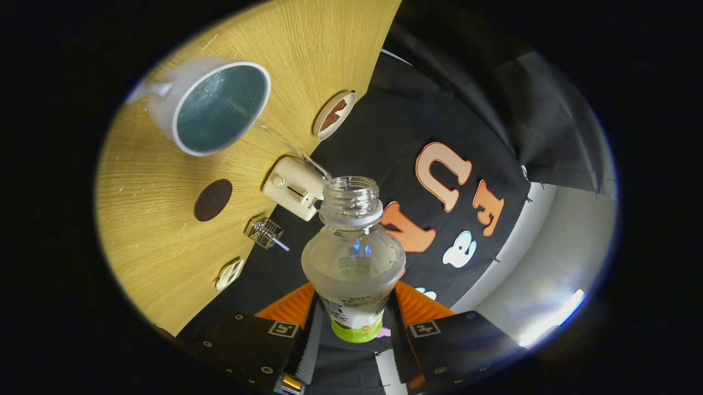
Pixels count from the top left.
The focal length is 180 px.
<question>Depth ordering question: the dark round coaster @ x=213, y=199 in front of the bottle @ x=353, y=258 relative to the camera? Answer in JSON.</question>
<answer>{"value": false}</answer>
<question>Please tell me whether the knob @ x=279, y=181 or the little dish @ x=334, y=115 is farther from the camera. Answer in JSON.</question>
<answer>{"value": "little dish"}</answer>
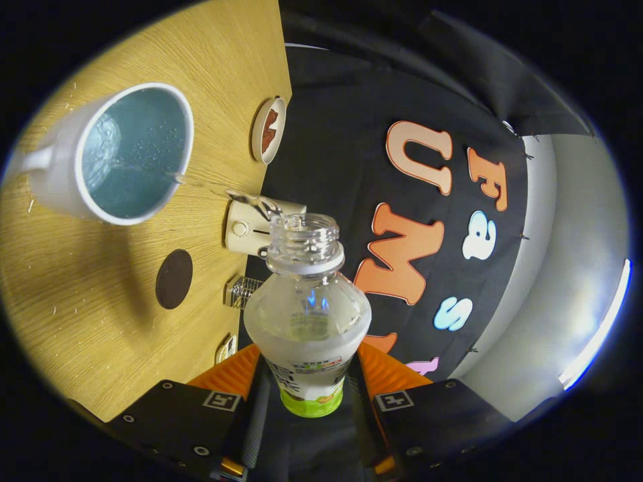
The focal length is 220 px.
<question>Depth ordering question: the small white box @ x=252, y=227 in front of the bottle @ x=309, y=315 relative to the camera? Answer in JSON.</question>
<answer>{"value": false}</answer>
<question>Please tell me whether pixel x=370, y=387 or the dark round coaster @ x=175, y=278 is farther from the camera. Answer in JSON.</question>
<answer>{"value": "dark round coaster @ x=175, y=278"}</answer>
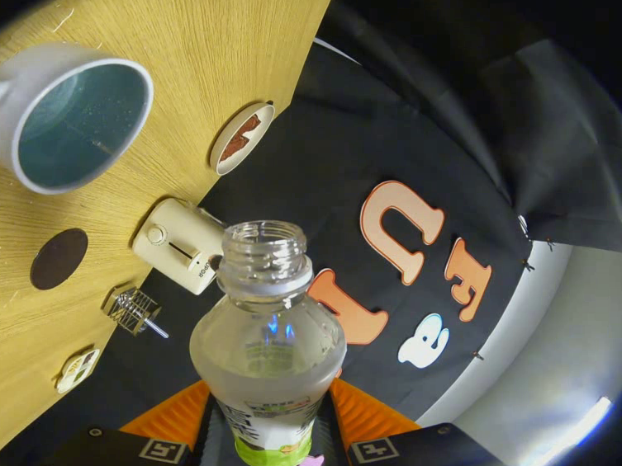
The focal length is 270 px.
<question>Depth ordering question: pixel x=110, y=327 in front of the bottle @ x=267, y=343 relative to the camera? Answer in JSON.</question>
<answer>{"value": false}</answer>
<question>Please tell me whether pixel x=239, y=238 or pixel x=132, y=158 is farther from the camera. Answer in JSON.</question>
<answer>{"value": "pixel x=132, y=158"}</answer>
